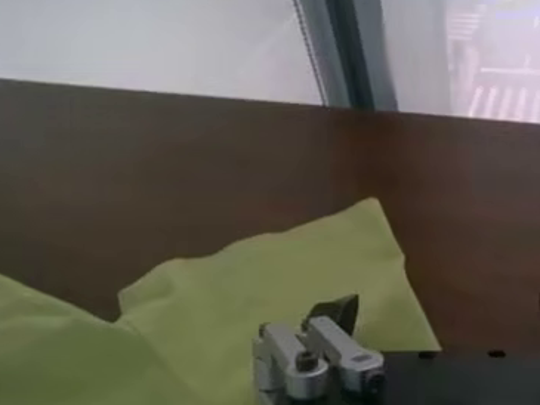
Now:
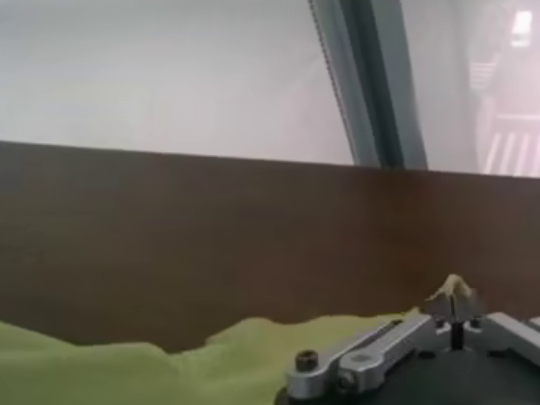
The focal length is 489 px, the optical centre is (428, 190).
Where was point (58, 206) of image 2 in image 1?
out of view
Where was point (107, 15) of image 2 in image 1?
out of view
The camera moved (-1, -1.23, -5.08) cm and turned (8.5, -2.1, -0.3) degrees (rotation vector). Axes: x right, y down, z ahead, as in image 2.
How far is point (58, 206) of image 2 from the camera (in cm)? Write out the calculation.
In image 1: out of view, so can't triangulate
Estimated depth ≈ 53.3 cm
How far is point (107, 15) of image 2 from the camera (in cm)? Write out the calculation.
In image 1: out of view, so can't triangulate
Estimated depth ≈ 64.3 cm
